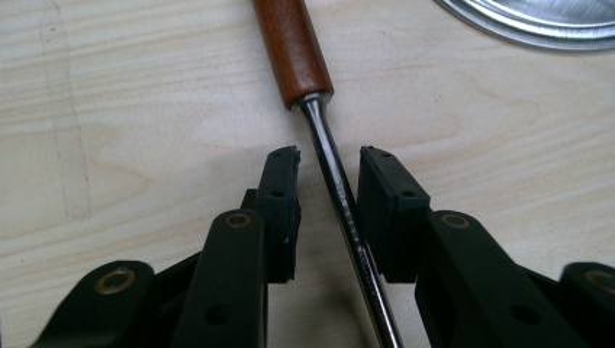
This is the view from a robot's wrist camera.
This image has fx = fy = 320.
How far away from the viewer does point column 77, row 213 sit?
0.113 m

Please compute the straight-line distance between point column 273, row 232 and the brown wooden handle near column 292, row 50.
0.061 m

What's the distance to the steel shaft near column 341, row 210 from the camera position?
0.094 m

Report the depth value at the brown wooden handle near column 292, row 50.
0.102 m

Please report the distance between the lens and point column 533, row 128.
0.116 m

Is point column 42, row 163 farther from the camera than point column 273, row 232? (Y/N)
Y

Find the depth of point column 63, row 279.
0.111 m

